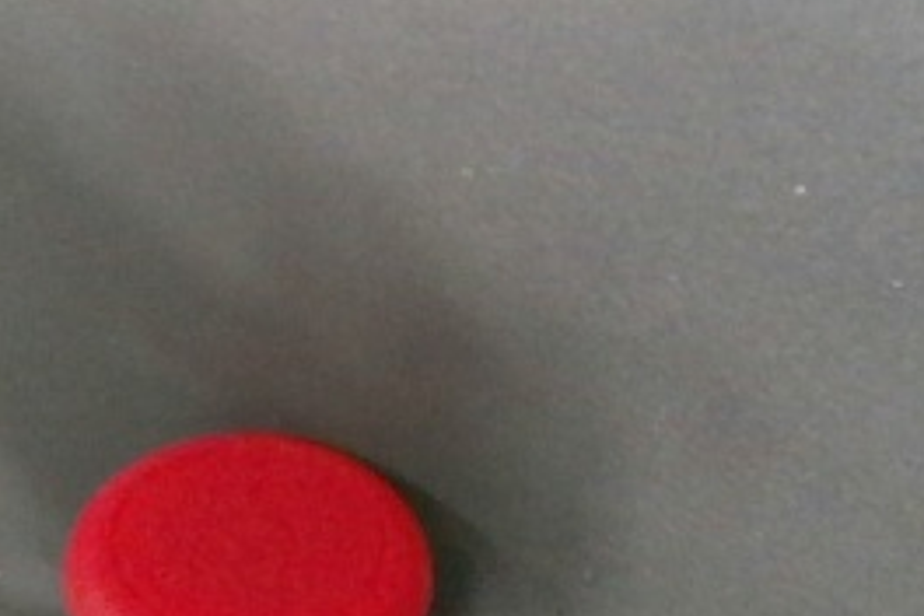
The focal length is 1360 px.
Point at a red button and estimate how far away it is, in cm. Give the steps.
Location: (246, 575)
Endpoints: (64, 574), (428, 574)
Apparent size = 428 − 64 = 364 px
Real size ≈ 3.8 cm
Distance = focal length × real size / apparent size = 1360 × 3.8 / 364 = 14.2 cm
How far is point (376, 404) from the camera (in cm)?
15.6
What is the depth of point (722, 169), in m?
0.135
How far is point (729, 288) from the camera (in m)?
0.141
